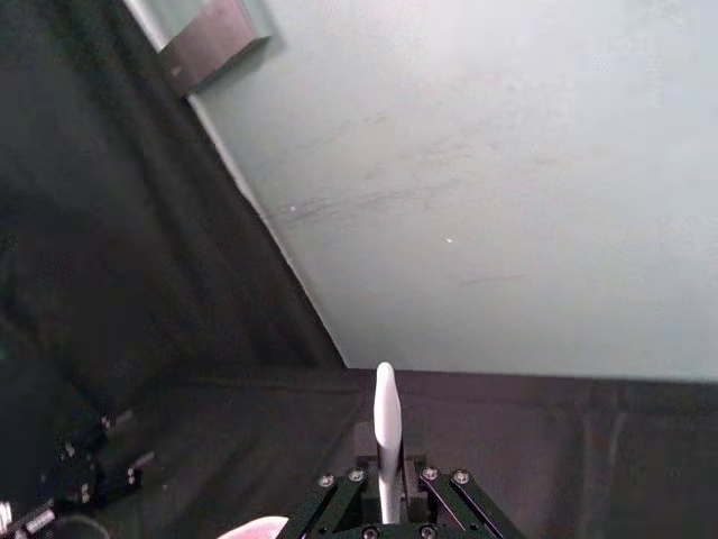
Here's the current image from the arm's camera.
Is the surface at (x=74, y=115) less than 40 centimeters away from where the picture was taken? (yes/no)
No

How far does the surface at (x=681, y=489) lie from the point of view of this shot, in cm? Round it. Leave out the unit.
32

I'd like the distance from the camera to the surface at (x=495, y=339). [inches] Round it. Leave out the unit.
34

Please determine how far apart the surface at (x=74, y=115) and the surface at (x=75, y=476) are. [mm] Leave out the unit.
676

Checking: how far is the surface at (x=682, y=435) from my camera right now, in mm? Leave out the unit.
348

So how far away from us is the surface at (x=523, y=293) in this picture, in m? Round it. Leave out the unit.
0.78

